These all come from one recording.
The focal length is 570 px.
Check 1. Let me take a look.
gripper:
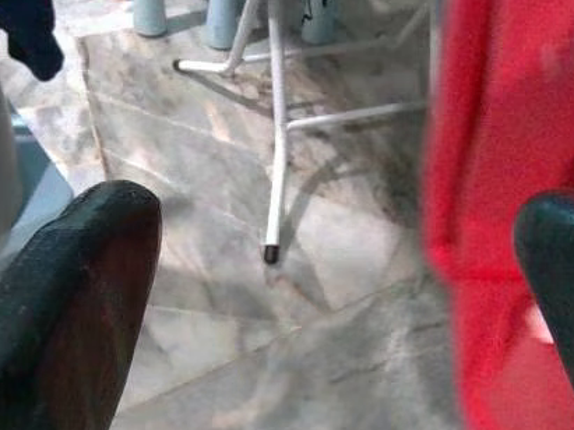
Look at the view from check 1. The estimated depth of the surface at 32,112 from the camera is 121.2 cm.
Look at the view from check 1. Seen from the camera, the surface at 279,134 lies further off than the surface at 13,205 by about 36.7 cm.
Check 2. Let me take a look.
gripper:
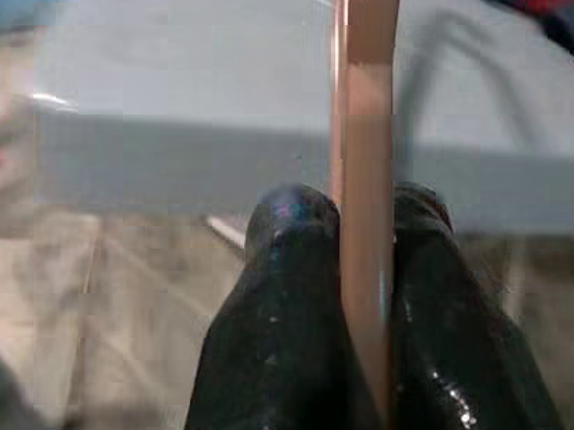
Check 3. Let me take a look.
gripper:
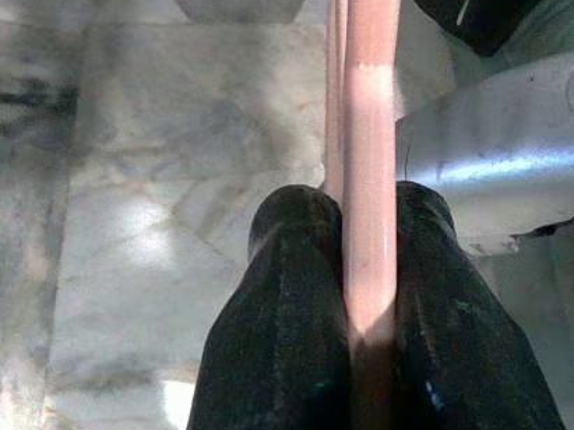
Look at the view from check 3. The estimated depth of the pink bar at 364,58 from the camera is 7.1 cm.
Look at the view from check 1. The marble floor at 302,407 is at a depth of 86.5 cm.
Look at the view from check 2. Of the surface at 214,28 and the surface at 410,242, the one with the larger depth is the surface at 214,28.
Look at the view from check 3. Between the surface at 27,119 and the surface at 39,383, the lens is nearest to the surface at 39,383.
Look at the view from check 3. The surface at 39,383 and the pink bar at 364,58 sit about 76.6 cm from each other.
